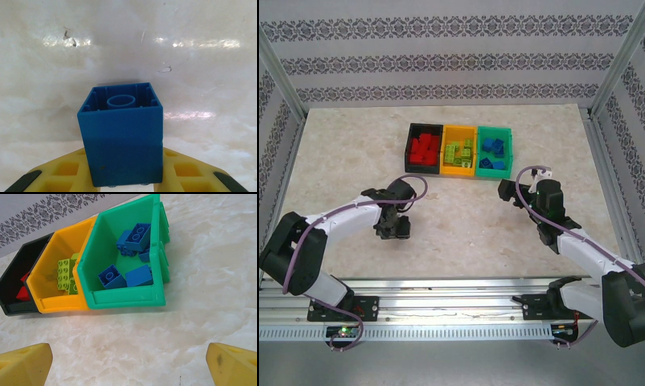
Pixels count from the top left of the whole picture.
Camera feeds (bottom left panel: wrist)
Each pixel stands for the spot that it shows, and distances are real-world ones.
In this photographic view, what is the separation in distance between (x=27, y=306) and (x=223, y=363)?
347 mm

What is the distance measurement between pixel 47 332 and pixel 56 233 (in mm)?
213

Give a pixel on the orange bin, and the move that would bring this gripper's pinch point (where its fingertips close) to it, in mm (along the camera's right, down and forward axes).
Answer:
(60,305), offset (-121, -11, 184)

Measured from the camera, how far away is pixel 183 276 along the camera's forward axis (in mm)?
243

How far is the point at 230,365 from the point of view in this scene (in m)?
0.074

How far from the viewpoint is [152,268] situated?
0.620ft

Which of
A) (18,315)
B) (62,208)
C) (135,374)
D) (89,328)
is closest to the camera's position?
(135,374)

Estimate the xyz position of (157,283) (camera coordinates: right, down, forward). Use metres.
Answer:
(0.036, -0.010, 0.193)

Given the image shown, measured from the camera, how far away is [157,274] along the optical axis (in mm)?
189

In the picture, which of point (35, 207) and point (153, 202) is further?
point (35, 207)

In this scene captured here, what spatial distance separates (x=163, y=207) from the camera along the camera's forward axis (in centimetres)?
24.6

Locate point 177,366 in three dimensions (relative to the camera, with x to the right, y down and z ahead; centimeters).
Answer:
(5.8, 8.7, 18.2)

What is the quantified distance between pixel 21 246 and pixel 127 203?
300 mm

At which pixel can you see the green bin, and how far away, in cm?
(124, 299), 22.1 cm

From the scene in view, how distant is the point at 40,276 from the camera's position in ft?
0.988

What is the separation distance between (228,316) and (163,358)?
3.63 inches

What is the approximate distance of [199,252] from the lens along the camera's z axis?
0.253m

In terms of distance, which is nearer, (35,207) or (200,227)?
(200,227)

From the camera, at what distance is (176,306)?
0.222 metres
